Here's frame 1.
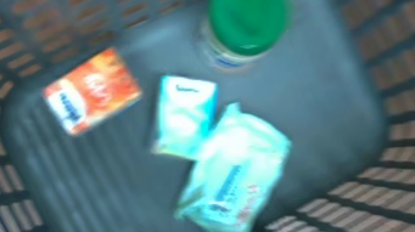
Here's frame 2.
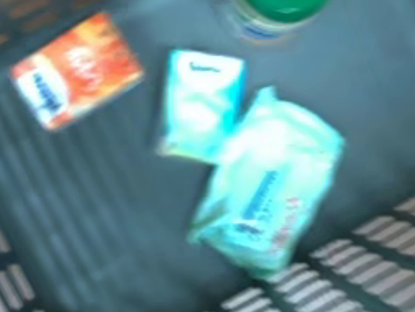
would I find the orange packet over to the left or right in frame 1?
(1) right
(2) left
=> (2)
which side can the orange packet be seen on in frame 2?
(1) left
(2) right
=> (1)
